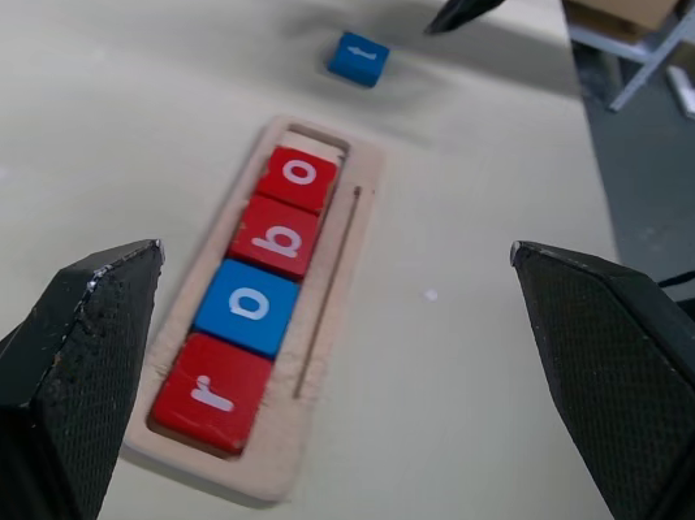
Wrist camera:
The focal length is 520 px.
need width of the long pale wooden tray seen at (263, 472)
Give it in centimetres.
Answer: To fit around the long pale wooden tray seen at (263, 472), the fingers should spread 6.1 centimetres.
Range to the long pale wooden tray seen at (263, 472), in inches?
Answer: Measured from the camera, the long pale wooden tray seen at (263, 472) is 6.3 inches away.
